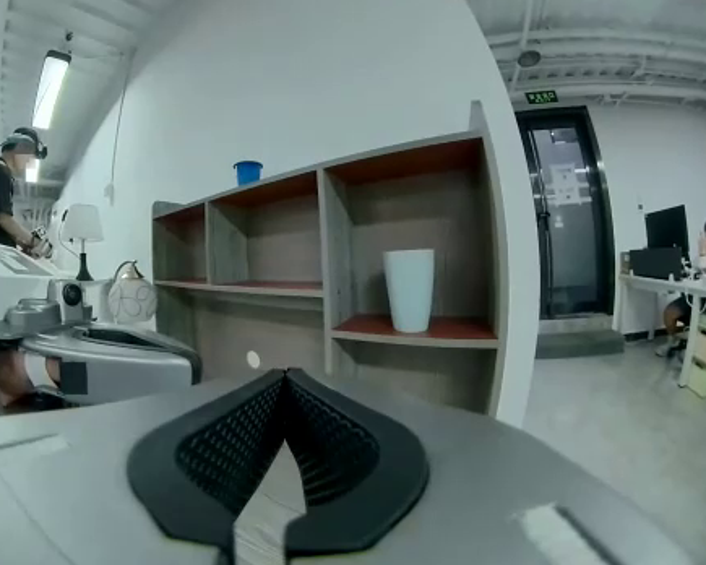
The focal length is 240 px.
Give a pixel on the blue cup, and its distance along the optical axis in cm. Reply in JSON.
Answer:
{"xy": [247, 172], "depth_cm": 49.8}

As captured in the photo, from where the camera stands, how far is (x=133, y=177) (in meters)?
0.88

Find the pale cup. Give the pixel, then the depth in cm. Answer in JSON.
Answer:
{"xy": [411, 289], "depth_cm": 37.2}

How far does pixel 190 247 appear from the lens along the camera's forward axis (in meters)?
0.71

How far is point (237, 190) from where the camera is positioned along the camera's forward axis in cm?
44.7

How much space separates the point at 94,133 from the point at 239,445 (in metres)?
2.98

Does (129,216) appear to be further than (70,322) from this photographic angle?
Yes

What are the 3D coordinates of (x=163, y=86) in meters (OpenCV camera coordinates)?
(-0.894, -0.979, 0.747)

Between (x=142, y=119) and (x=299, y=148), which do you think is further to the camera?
(x=142, y=119)

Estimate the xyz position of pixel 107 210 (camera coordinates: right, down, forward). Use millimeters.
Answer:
(-1588, -450, 1056)

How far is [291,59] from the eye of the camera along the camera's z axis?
0.51m

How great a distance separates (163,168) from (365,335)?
104.9 centimetres

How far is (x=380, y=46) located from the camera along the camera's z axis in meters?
0.43

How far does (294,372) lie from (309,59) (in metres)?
0.74

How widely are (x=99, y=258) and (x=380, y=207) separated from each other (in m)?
1.95

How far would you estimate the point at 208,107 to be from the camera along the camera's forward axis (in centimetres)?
63.6

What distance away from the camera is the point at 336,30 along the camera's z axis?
0.45 meters

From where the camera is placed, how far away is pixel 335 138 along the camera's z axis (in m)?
0.50

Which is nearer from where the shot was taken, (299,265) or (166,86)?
(299,265)
